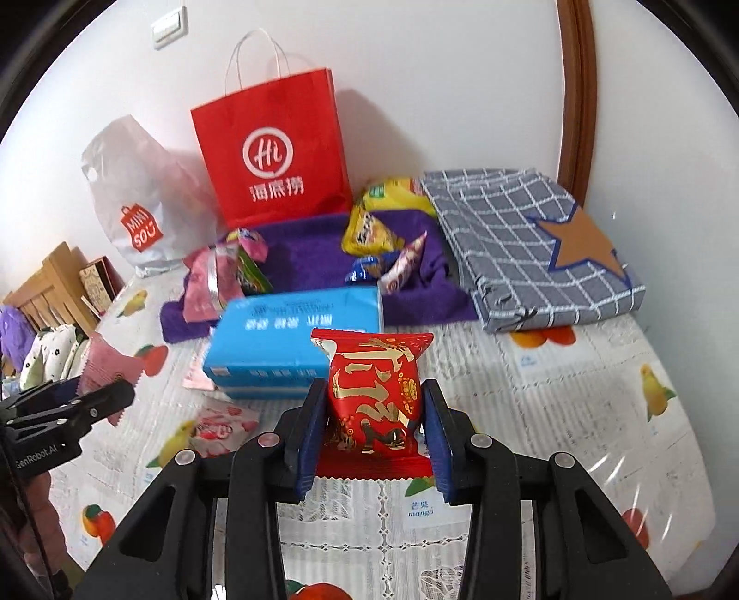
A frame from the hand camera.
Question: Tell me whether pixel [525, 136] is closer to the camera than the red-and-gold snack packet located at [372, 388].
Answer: no

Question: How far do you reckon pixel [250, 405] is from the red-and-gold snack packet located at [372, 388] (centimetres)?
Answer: 18.9

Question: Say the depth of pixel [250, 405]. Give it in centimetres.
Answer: 23.9

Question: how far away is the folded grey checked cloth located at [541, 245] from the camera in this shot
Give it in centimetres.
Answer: 34.5

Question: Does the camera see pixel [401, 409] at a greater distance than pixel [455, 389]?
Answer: no

